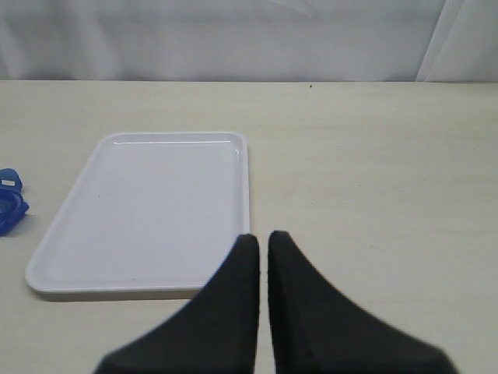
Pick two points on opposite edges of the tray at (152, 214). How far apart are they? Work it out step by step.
Actual size: about 20.3 cm
Edge pixels: (56, 215), (249, 215)
Size in pixels = 249 - 56 = 193 px
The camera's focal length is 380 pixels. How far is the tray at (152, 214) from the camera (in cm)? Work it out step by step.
Distance = focal length * actual size / size in pixels = 380 * 20.3 / 193 = 40.0 cm
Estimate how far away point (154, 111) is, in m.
0.618
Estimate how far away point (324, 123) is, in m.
0.589
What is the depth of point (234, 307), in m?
0.074
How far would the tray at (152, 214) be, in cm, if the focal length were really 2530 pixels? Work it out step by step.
Distance = focal length * actual size / size in pixels = 2530 * 20.3 / 193 = 266.1 cm
